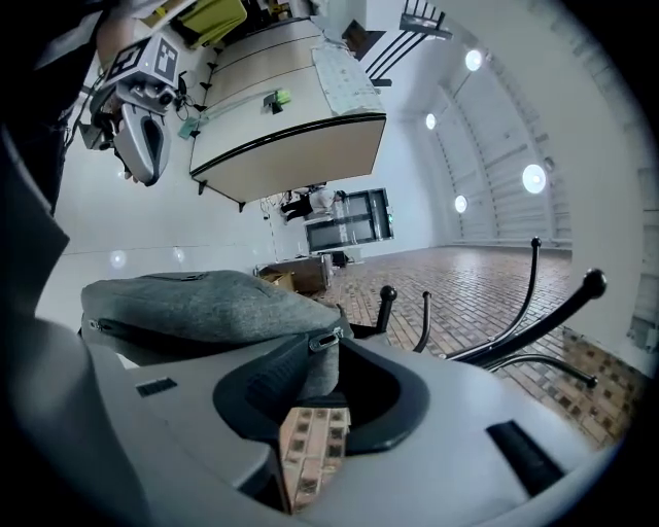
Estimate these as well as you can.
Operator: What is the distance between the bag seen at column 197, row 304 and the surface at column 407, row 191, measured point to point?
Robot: 14.9 ft
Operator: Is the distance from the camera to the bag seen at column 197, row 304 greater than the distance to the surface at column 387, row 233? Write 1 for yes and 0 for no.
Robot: 0
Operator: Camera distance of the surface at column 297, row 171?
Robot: 4.5 ft
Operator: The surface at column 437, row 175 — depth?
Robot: 11.1 ft
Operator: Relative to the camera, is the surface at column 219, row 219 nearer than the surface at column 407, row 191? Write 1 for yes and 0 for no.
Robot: 1
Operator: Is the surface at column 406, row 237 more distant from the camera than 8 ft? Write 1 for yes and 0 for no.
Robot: 1
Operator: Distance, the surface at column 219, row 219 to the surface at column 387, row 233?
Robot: 12.0 ft
